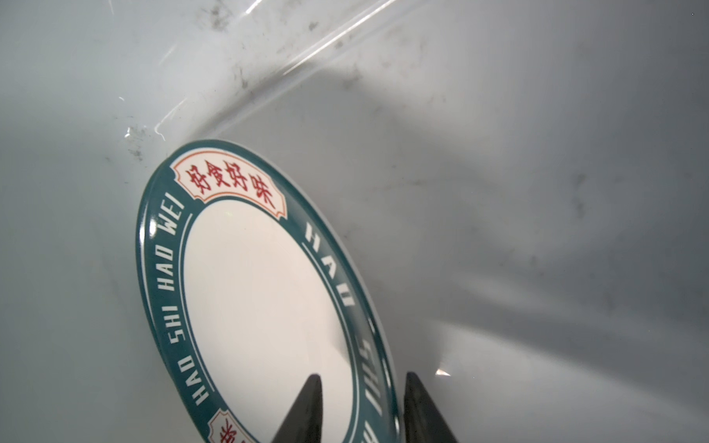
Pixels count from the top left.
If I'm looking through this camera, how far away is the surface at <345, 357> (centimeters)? 10.7 centimeters
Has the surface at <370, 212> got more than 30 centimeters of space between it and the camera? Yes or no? no
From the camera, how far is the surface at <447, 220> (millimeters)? 96 millimeters
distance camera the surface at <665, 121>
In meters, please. 0.066 meters
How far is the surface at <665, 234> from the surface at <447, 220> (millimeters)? 56 millimeters
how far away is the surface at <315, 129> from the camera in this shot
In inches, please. 4.6 inches
